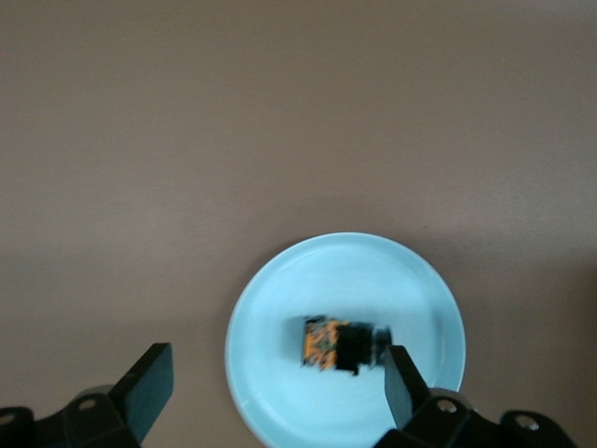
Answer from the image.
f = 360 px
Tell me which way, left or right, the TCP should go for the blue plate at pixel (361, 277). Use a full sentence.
The blue plate at pixel (361, 277) lies to the gripper's right.
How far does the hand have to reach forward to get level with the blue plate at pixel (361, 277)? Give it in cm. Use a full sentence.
The blue plate at pixel (361, 277) lies ahead of the gripper tips, along the gripper axis, by 13.4cm.
